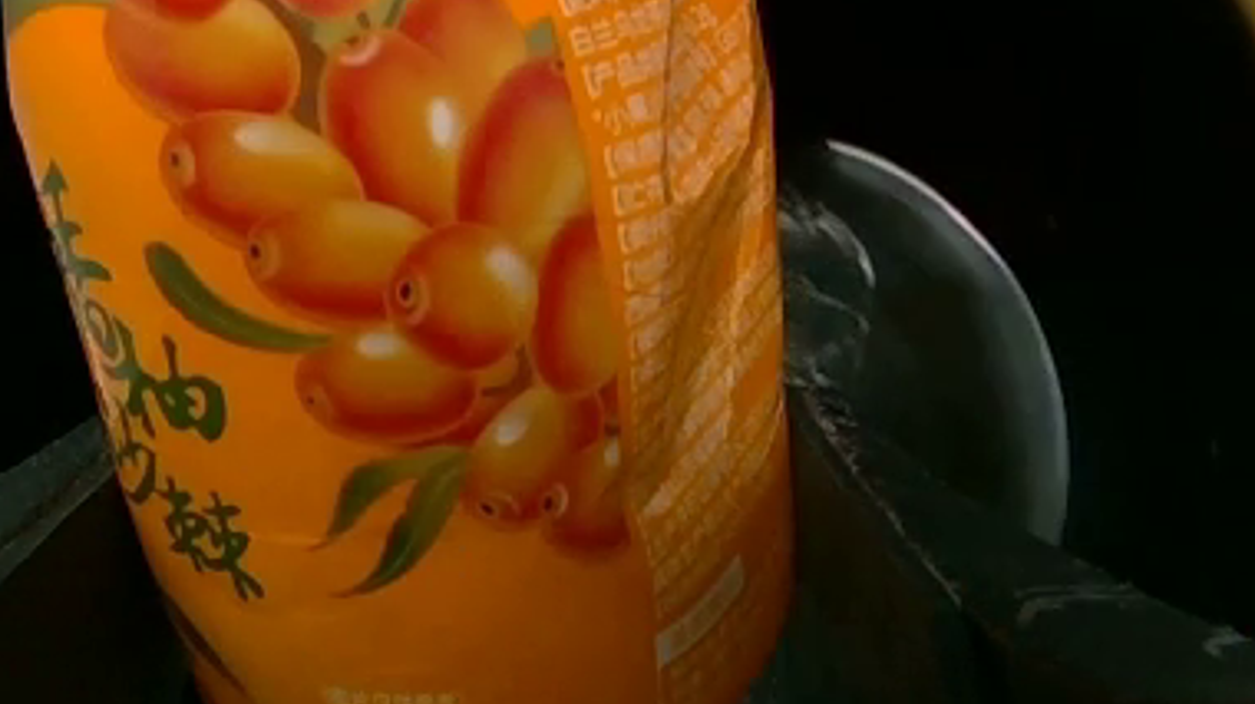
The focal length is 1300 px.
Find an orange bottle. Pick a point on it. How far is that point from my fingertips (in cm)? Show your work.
Where the fingertips would meet: pixel (493, 413), depth ≈ 14.9 cm
Orange bottle: pixel (401, 223), depth ≈ 8.5 cm
Forward = object depth − fingertip depth = 8.5 − 14.9 = -6.4 cm
Right of the fingertips ≈ -0.4 cm
Down from the fingertips ≈ -2.0 cm
Straight-line distance = √(forward² + right² + down²) = √((-6.4)² + (-0.4)² + (-2.0)²) = 6.7 cm
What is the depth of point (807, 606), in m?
0.125
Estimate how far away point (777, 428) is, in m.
0.114
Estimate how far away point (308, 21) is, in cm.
8.2
